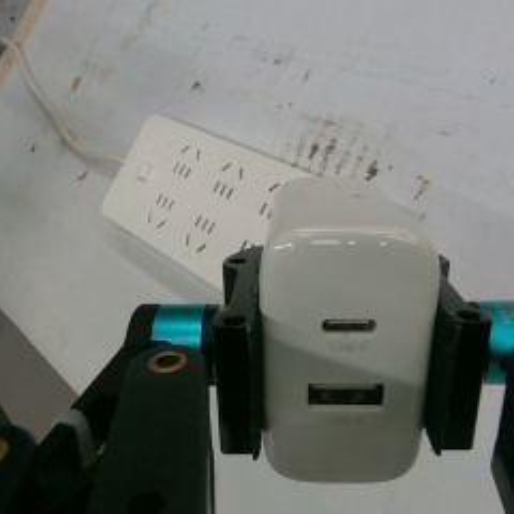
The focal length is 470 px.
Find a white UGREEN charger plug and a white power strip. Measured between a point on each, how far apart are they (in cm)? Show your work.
White UGREEN charger plug: pixel (350, 270), depth ≈ 7.8 cm
White power strip: pixel (189, 198), depth ≈ 31.0 cm
Difference across the image ≈ 8.4 cm
Depth difference = 31.0 − 7.8 = 23.2 cm
Distance = √(difference across the image² + depth difference²) = √(8.4² + 23.2²) = 24.7 cm
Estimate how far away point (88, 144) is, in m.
0.428
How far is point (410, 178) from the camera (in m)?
0.270
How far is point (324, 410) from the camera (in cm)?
8.7
